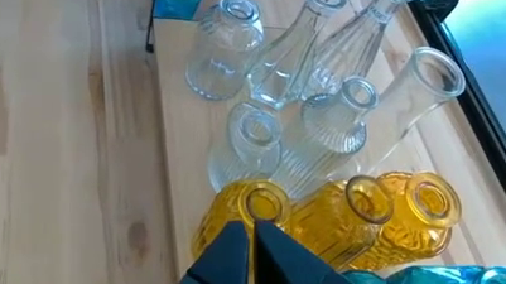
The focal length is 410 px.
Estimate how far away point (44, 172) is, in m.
0.389
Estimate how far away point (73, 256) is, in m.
0.360
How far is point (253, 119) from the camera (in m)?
0.328
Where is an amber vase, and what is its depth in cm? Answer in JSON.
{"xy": [414, 235], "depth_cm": 29.9}
